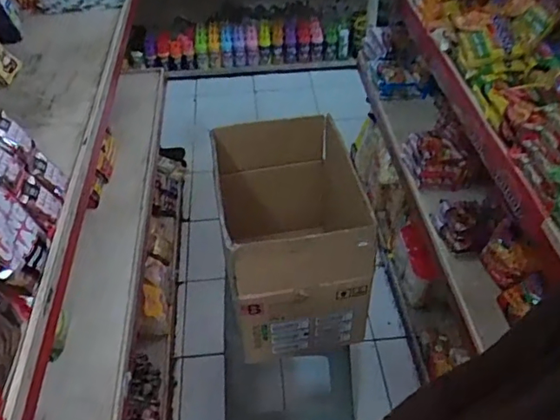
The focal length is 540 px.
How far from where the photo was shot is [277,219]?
136.5 centimetres

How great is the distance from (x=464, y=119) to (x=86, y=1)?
970mm

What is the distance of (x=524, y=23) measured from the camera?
3.446ft

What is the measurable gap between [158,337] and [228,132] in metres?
0.769

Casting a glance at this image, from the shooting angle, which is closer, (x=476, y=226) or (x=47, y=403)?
(x=47, y=403)

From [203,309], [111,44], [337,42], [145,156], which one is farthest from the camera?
[337,42]

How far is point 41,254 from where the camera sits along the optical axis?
0.747m

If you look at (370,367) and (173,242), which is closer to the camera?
(370,367)

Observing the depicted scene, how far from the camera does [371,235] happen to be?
37.07 inches

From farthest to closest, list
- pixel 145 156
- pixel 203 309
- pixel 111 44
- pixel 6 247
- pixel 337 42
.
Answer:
pixel 337 42
pixel 203 309
pixel 145 156
pixel 111 44
pixel 6 247

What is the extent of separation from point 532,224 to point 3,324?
30.75 inches

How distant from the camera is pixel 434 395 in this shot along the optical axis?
0.419 m

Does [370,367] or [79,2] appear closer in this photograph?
[79,2]

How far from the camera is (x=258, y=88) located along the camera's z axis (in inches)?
107.50

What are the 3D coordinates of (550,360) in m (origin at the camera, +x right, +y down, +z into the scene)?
(0.145, 0.080, 0.289)

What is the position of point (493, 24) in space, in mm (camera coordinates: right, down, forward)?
(425, -368, 1075)

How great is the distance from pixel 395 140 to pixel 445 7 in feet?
1.603

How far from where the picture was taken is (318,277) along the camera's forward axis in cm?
96.9

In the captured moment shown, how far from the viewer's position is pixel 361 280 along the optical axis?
999mm

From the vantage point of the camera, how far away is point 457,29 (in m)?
1.093

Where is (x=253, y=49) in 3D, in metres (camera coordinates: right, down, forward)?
(-0.130, -0.779, 2.606)

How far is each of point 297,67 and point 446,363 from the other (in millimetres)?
1773

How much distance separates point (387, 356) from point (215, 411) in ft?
1.831
